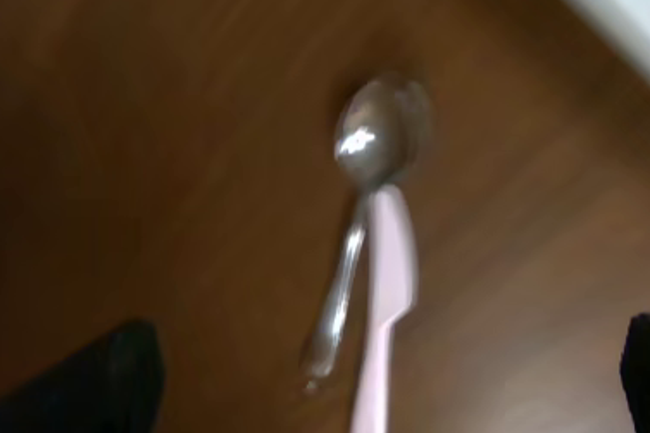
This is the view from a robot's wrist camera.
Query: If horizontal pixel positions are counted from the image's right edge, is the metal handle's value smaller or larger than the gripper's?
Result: Larger.
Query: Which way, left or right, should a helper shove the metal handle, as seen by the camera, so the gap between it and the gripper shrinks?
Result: Right.
